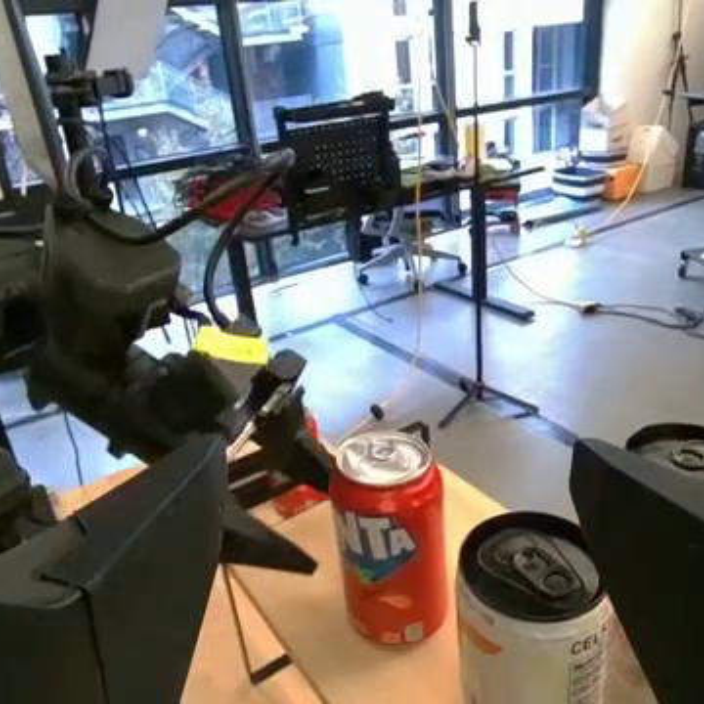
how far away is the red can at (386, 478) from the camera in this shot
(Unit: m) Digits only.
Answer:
0.338
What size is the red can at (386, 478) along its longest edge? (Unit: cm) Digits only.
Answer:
12.9
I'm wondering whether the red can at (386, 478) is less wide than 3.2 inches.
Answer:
Yes
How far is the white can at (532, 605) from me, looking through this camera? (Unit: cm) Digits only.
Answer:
21.6
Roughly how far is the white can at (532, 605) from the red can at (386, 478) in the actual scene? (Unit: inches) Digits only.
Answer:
5.2
